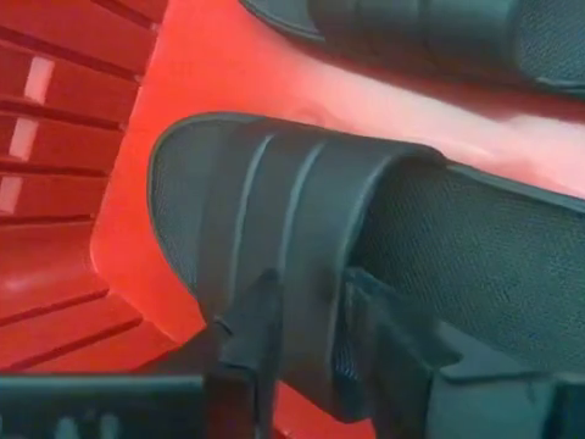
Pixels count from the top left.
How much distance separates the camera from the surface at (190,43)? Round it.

23 cm

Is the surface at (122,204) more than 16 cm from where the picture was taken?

Yes

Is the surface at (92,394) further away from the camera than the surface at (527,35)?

No

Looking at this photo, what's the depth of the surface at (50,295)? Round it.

23 cm

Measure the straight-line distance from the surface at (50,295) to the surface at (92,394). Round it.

23 cm

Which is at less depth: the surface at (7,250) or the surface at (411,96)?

The surface at (411,96)

